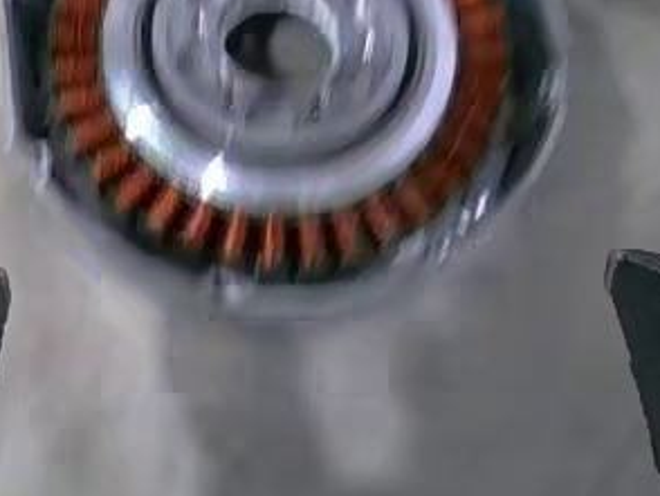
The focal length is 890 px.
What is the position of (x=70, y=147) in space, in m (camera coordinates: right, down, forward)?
(-0.042, -0.016, 0.139)

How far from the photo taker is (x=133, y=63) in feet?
0.478

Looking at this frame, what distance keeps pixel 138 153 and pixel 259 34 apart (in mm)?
32

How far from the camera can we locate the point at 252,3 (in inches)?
6.07

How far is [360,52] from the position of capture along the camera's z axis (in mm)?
153

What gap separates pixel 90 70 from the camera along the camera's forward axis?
0.144m

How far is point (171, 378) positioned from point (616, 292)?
81 millimetres

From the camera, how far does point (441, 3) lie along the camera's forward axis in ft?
0.506

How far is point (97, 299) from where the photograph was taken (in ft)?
0.524

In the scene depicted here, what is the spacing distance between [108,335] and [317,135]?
0.171 ft

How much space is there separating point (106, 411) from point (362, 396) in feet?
0.148

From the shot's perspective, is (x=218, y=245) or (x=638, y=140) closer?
(x=218, y=245)

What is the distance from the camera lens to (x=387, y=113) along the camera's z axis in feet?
0.492

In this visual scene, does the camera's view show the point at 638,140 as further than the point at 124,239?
Yes

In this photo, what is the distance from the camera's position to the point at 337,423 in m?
0.158

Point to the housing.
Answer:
(292, 57)

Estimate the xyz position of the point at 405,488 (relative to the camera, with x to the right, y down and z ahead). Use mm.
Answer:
(13, 41, 156)

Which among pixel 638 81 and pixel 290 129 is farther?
pixel 638 81
